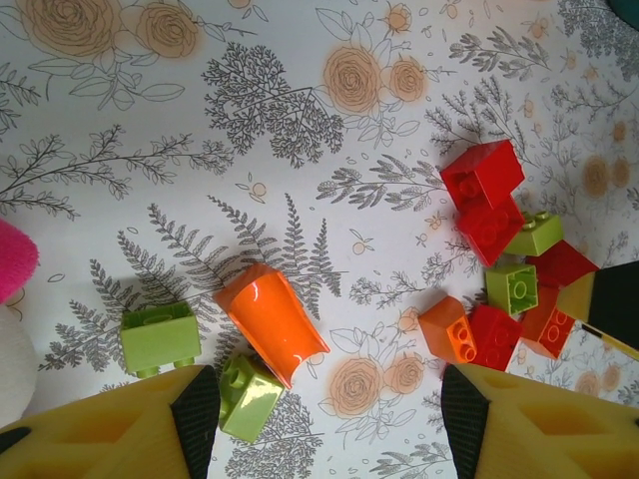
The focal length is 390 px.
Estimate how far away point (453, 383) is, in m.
0.086
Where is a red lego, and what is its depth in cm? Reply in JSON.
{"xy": [486, 174], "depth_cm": 24.9}
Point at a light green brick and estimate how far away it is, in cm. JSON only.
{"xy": [542, 232], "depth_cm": 27.6}
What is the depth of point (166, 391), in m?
0.076
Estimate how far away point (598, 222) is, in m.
0.359
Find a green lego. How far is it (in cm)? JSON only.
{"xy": [161, 334], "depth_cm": 17.0}
